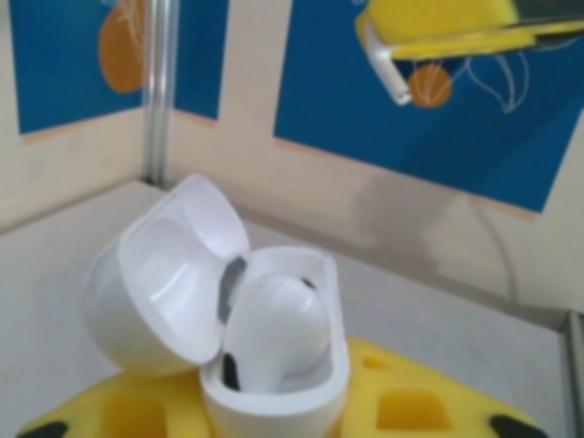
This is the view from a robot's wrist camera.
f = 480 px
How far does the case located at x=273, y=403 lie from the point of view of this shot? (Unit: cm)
~6.2 centimetres
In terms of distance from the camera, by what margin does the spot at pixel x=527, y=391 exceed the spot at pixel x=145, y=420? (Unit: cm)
~46.4 centimetres
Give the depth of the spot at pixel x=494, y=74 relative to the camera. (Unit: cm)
~62.9 centimetres
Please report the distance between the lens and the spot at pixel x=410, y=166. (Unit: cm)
~71.9 centimetres
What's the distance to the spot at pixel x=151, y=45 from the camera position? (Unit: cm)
~80.5 centimetres
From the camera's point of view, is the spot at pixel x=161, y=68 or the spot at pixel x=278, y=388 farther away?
the spot at pixel x=161, y=68
